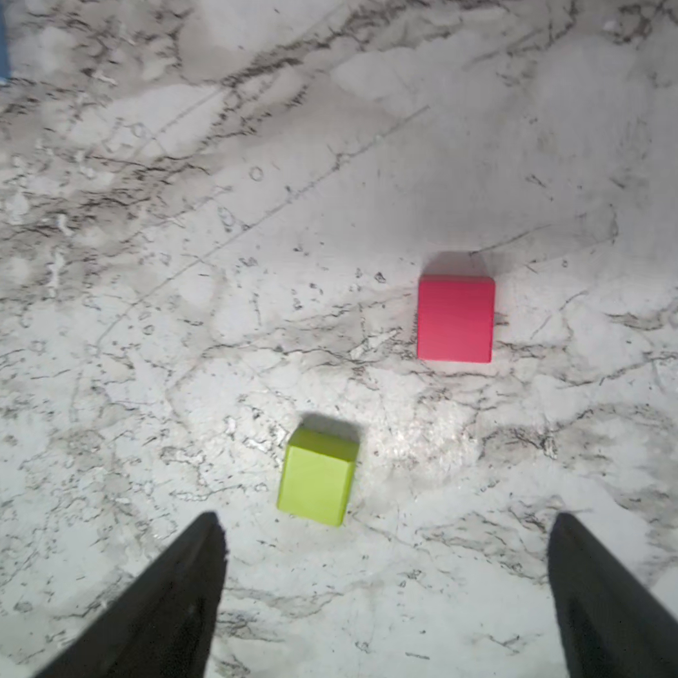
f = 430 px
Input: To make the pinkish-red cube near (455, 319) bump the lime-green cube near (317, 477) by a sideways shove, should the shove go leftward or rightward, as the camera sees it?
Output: leftward
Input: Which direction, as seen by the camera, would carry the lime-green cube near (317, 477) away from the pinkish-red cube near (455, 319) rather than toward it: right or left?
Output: left
